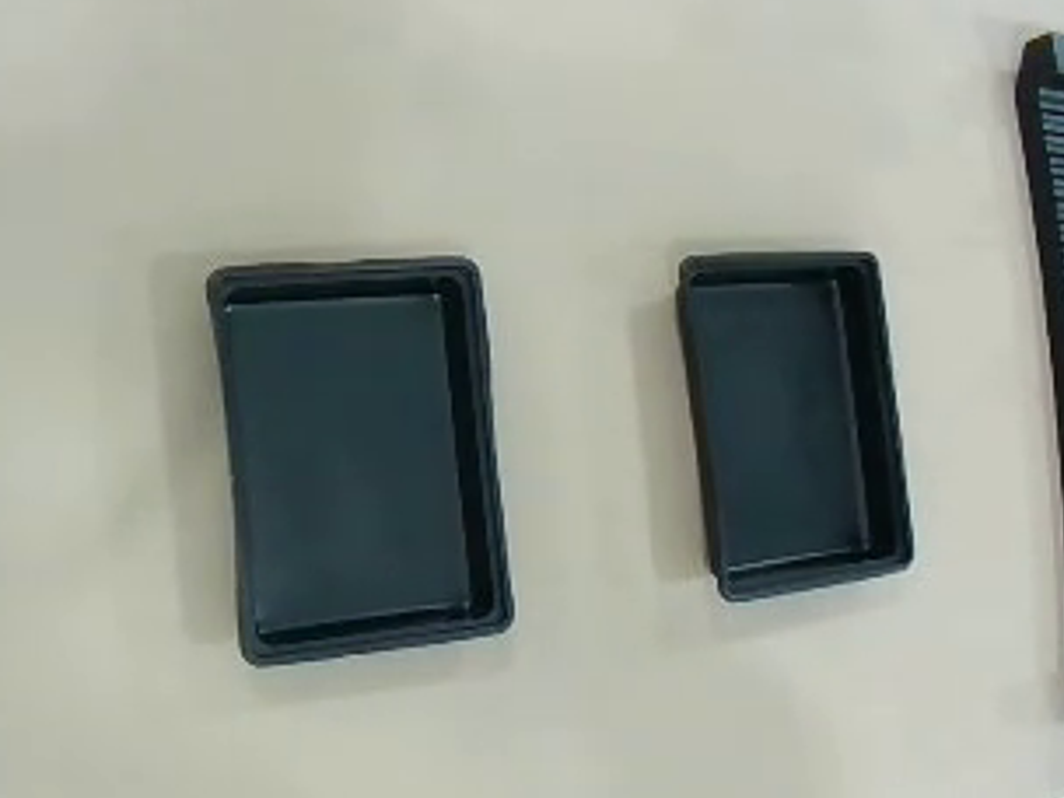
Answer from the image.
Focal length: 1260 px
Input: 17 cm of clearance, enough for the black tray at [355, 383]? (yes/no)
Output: yes
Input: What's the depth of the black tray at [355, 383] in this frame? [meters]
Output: 0.632
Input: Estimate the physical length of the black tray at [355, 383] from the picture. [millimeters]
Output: 187
